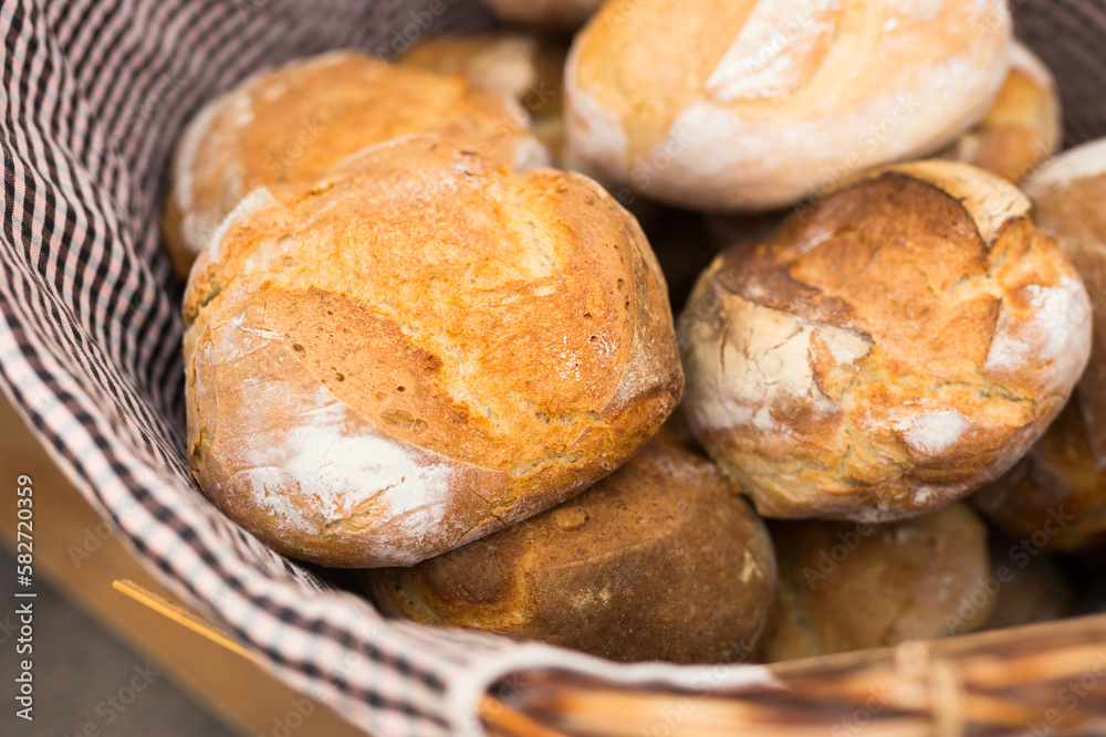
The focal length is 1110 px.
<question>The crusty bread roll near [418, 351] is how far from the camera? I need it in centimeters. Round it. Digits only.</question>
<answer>27</answer>
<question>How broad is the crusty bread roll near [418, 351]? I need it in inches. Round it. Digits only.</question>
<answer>5</answer>
